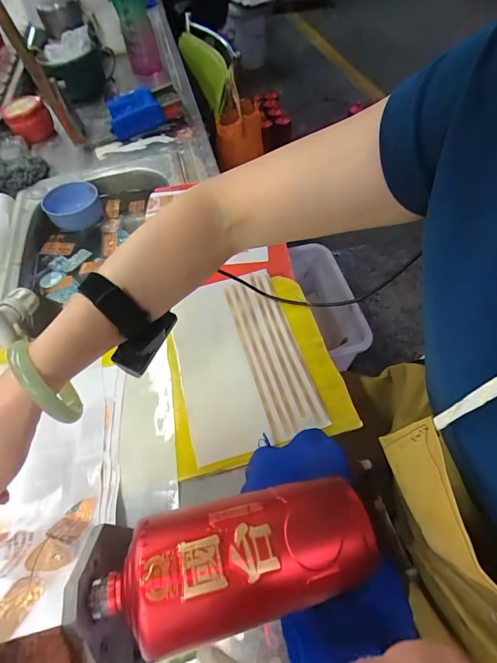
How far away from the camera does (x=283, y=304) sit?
0.488 meters

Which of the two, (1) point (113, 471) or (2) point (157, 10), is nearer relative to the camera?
(1) point (113, 471)

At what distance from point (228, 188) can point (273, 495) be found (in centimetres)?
24.6

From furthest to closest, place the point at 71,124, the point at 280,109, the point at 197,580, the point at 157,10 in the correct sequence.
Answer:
1. the point at 280,109
2. the point at 157,10
3. the point at 71,124
4. the point at 197,580

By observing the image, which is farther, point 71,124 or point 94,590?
point 71,124

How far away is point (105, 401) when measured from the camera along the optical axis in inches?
17.18

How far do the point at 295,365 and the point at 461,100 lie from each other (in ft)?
1.021

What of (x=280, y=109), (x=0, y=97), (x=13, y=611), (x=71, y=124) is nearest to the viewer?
(x=13, y=611)

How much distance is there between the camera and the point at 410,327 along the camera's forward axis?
1168 millimetres

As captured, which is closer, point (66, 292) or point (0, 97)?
point (66, 292)

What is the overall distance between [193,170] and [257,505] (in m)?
0.679

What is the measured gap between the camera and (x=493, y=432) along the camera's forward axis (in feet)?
0.721

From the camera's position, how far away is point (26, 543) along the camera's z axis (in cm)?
30.3

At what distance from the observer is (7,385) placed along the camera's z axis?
0.245 m

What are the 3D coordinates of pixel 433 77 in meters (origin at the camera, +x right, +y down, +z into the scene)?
(0.101, -0.139, 0.190)

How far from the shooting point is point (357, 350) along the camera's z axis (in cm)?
95.5

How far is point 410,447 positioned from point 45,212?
0.769 m

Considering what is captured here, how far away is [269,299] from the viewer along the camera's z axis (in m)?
0.489

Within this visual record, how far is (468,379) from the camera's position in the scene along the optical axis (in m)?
0.208

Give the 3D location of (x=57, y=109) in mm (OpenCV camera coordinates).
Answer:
(-407, -474, 739)

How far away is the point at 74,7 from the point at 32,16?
0.617ft

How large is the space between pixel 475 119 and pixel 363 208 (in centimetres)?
8.4

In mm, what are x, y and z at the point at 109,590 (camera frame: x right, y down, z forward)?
(-95, 177, 236)
